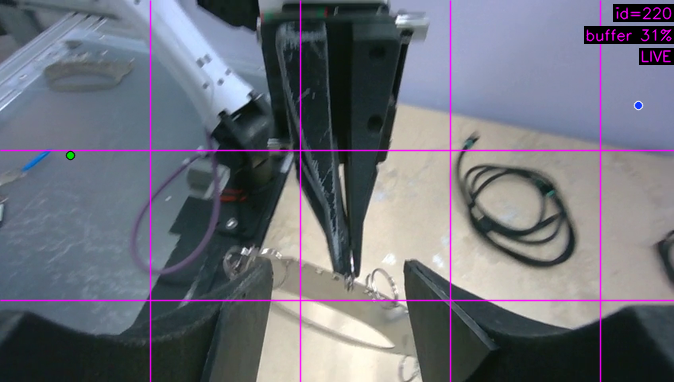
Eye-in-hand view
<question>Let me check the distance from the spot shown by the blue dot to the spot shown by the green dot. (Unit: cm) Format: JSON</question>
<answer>{"value_cm": 98.5}</answer>
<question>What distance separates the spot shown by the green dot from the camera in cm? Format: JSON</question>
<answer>{"value_cm": 54.5}</answer>
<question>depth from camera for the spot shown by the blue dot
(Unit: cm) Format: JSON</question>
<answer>{"value_cm": 62.2}</answer>
